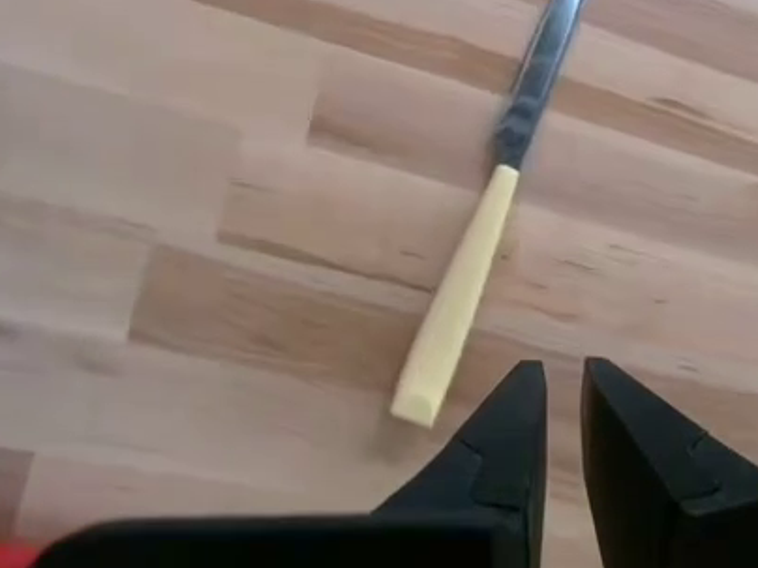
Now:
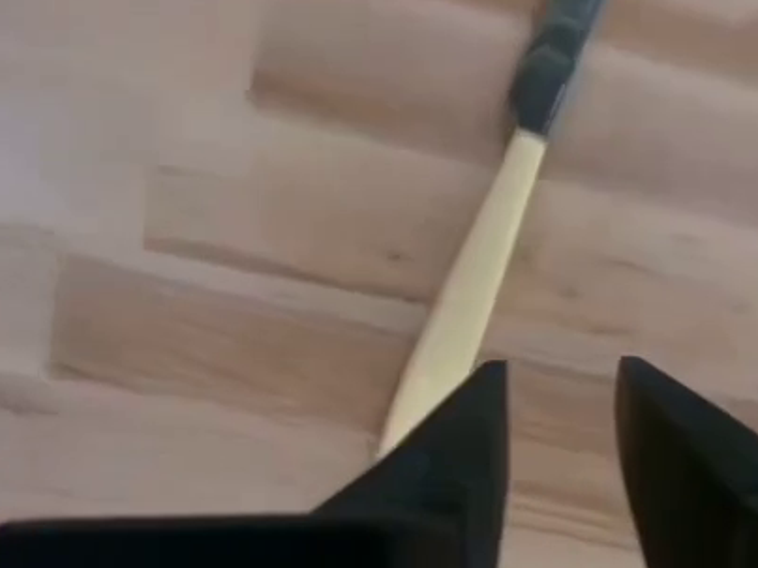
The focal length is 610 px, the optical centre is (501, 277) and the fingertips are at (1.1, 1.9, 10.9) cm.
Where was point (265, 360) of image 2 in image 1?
[300, 332]
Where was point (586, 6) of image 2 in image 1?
[544, 83]
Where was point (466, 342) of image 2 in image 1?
[460, 324]
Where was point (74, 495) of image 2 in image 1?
[129, 448]
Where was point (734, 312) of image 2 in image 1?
[658, 304]
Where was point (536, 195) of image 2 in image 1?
[511, 213]
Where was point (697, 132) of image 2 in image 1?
[622, 172]
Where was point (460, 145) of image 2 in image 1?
[455, 175]
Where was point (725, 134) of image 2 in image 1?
[642, 174]
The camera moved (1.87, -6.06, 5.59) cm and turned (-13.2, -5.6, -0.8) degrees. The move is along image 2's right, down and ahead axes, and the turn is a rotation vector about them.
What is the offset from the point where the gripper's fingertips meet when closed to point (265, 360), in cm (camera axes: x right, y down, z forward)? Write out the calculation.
Same point in image 1: (300, 332)
Lens distortion: small
With the camera's turn undone = (300, 332) rotated by (13.2, 5.6, 0.8) degrees = (364, 189)
Disparity in y = 189 − 360 = -171 px
Pixels from centre = 189 − 277 = -88 px
Depth = (focal length × move down − pixels from centre × move ahead) / disparity = (610 × (-6.06) − (-88) × 5.59) / (-171) = (-3696.6 − (-491.92)) / (-171) = -3204.68 / (-171) = 18.7 cm
Right of the camera = (x − centre x) × depth / focal length = (265 − 501) × 18.7 / 610 = -7.2 cm
Down from the camera = (y − centre y) × depth / focal length = (360 − 277) × 18.7 / 610 = 2.5 cm
Offset = (right, down, depth) − fingertips = (-7.2, 2.5, 18.7) − (1.1, 1.9, 10.9) = (-8.3, 0.6, 7.8) cm
Is that point where the fingertips would close? no
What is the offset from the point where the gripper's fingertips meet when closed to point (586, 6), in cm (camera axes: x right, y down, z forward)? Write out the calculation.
Same point in image 1: (544, 83)
Lens distortion: small
With the camera's turn undone = (544, 83) rotated by (13.2, 5.6, 0.8) degrees = (617, -90)
Disparity in y = -90 − 6 = -96 px
Pixels from centre = -90 − 277 = -367 px
Depth = (focal length × move down − pixels from centre × move ahead) / disparity = (610 × (-6.06) − (-367) × 5.59) / (-96) = (-3696.6 − (-2051.53)) / (-96) = -1645.07 / (-96) = 17.1 cm
Right of the camera = (x − centre x) × depth / focal length = (586 − 501) × 17.1 / 610 = 2.4 cm
Down from the camera = (y − centre y) × depth / focal length = (6 − 277) × 17.1 / 610 = -7.6 cm
Offset = (right, down, depth) − fingertips = (2.4, -7.6, 17.1) − (1.1, 1.9, 10.9) = (1.3, -9.5, 6.2) cm
Is that point where the fingertips would close? no
